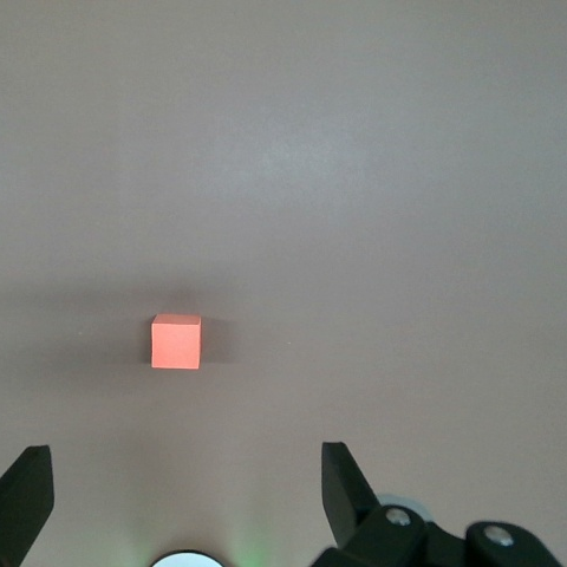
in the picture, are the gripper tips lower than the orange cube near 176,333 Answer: Yes.
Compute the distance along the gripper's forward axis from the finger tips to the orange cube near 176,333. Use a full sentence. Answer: The orange cube near 176,333 lies ahead of the gripper tips, along the gripper axis, by 0.426 m.
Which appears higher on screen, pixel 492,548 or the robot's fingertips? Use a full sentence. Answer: The robot's fingertips are higher in the picture.
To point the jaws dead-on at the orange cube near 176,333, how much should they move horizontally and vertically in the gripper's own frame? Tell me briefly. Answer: Go 0.038 m left and 0.052 m down.
